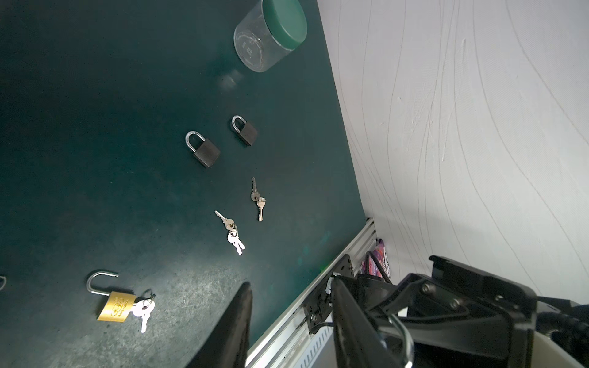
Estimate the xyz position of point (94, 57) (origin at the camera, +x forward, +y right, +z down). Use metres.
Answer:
(0.234, -0.222, -0.126)

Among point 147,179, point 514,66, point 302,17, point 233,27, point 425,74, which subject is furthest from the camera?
point 425,74

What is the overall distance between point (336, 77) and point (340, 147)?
24.5 centimetres

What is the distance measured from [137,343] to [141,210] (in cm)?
13.9

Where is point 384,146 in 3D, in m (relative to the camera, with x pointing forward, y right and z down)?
(0.643, 0.291, -0.088)

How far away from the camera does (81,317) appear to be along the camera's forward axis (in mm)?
203

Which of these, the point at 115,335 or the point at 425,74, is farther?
the point at 425,74

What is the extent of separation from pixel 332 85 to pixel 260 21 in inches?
14.04

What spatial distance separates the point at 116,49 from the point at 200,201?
201 mm

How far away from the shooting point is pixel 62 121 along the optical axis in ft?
0.69

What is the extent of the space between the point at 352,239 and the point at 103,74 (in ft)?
2.00

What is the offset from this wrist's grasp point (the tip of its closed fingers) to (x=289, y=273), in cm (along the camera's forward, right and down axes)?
(31.5, -0.2, 12.8)

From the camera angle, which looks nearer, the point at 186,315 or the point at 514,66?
the point at 186,315

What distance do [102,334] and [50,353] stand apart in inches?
1.38

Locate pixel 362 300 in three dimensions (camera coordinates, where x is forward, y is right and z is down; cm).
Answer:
(41.5, 14.5, 23.3)

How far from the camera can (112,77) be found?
24.3 centimetres

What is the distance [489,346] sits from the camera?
0.12 meters

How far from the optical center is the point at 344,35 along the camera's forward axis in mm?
648

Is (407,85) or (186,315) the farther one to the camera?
(407,85)

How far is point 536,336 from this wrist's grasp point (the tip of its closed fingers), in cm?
16.3

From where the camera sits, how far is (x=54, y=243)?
19.6cm

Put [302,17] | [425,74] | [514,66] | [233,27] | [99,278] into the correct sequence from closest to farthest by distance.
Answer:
[99,278] < [302,17] < [233,27] < [514,66] < [425,74]

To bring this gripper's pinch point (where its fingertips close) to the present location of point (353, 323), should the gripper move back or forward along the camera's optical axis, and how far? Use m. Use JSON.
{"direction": "back", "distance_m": 0.023}

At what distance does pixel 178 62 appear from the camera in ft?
0.99

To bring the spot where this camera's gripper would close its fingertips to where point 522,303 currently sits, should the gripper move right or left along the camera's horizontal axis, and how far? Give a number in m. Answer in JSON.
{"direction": "right", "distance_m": 0.149}

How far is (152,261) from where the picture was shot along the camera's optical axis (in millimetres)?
251

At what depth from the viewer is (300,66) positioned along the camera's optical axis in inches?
20.41
